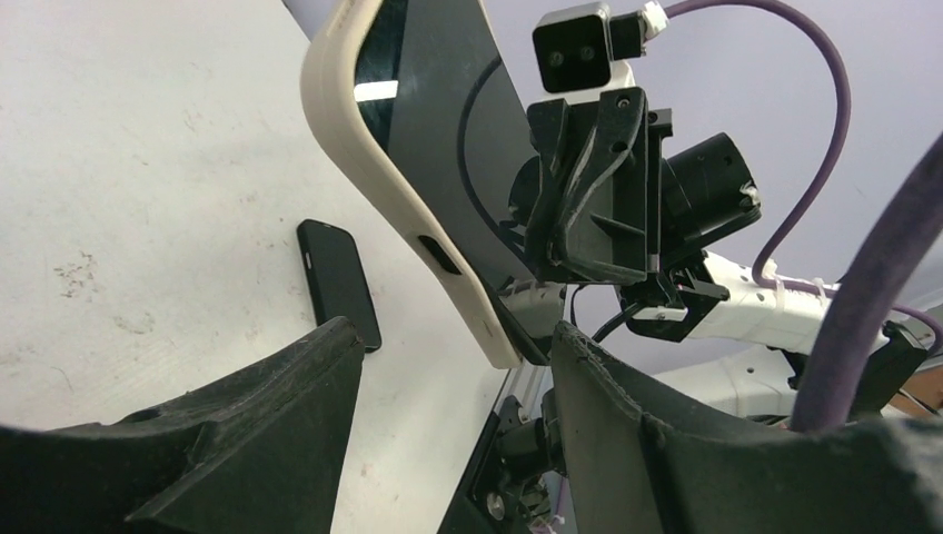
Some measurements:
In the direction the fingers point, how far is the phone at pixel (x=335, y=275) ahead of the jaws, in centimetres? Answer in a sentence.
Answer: Along the tool axis, the phone at pixel (x=335, y=275) sits beyond the tool tip by 23.5 centimetres.
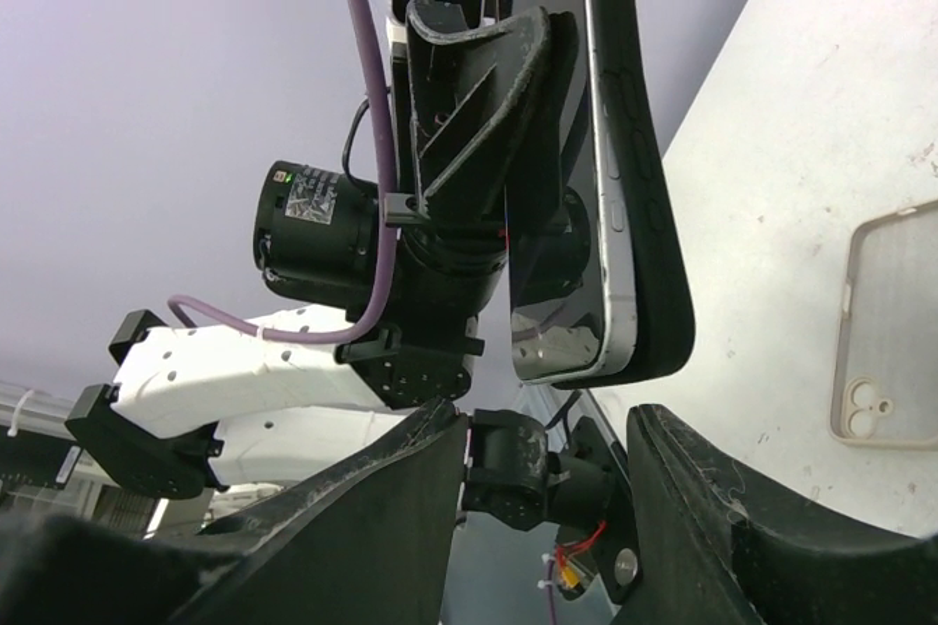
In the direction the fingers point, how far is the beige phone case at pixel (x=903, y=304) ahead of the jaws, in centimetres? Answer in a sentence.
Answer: Along the tool axis, the beige phone case at pixel (x=903, y=304) sits beyond the tool tip by 16.6 centimetres.
